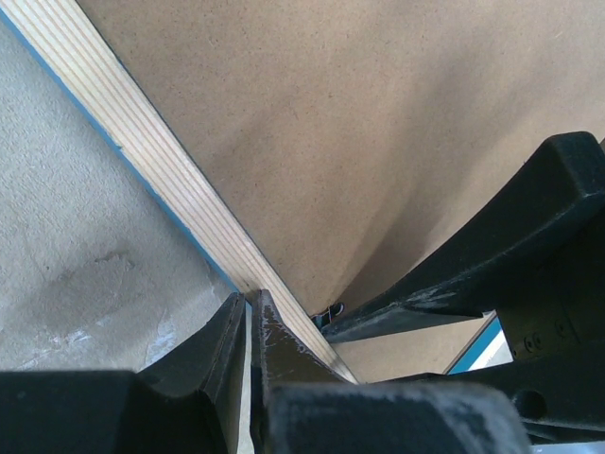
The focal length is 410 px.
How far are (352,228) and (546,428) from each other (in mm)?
97

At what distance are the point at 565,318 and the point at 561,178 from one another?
0.053 m

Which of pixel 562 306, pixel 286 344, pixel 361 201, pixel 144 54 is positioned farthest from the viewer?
pixel 361 201

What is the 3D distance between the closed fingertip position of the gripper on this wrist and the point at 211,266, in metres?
0.022

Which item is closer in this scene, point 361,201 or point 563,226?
point 563,226

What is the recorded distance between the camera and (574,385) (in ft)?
0.353

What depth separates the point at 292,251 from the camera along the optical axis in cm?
16.6

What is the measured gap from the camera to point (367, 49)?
0.157 meters

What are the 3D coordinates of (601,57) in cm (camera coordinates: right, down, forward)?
(18.1, -10.3, 26.0)

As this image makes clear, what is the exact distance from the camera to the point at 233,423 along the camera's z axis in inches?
3.22

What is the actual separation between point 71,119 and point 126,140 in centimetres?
2.2

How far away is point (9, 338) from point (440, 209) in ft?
0.630

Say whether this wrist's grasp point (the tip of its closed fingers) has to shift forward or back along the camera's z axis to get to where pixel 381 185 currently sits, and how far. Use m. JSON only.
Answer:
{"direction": "forward", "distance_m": 0.036}

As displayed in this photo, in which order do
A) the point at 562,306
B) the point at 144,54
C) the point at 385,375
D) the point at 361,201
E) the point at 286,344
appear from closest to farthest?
the point at 286,344
the point at 144,54
the point at 562,306
the point at 361,201
the point at 385,375

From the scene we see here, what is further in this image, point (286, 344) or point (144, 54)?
point (144, 54)

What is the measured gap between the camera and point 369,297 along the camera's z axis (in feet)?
0.664

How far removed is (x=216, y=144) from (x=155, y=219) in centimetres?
3.4

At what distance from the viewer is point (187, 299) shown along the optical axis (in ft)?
0.505

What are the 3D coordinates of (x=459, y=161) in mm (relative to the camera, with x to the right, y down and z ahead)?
(79, -33, 211)

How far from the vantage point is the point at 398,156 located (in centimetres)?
18.3

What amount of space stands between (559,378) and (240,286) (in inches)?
3.80

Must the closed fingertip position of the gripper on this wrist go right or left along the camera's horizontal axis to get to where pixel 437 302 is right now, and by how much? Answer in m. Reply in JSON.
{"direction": "right", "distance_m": 0.070}

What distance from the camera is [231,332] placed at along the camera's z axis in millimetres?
101

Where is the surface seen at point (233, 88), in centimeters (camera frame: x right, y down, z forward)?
(-2.3, -4.5, 13.1)

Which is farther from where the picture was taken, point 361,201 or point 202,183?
point 361,201

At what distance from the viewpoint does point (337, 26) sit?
14.7 cm

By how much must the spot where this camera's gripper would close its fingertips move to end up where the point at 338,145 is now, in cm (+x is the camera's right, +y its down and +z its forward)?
(3.3, -5.9, 1.6)
